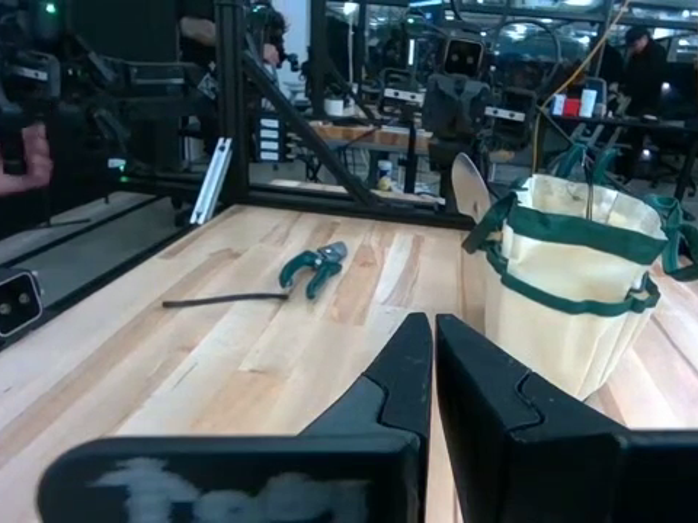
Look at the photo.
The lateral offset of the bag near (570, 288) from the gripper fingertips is 109 mm to the right.
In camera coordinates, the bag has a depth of 326 mm.
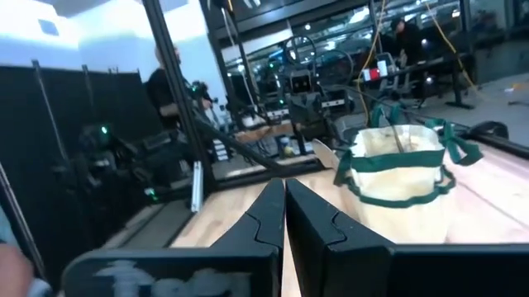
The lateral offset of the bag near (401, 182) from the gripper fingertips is 152 mm to the right.
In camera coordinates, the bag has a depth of 316 mm.
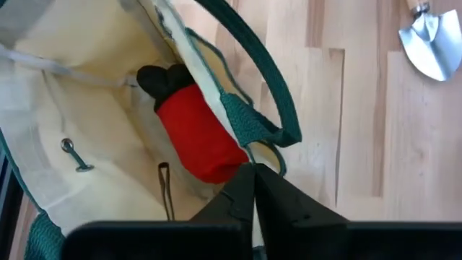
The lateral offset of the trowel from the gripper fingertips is 192 mm to the right.
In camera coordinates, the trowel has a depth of 235 mm.
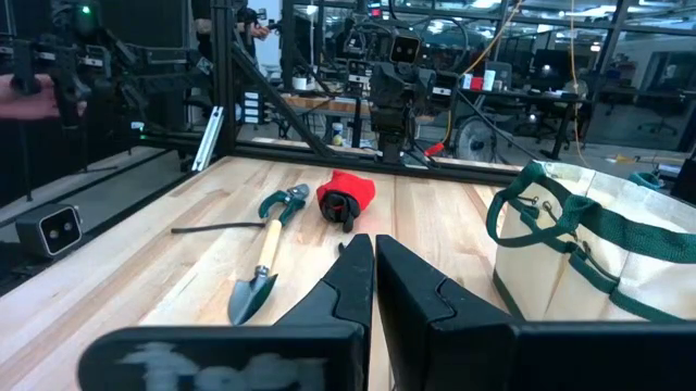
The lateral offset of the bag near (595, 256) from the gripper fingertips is 172 mm to the right.
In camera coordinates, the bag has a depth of 258 mm.
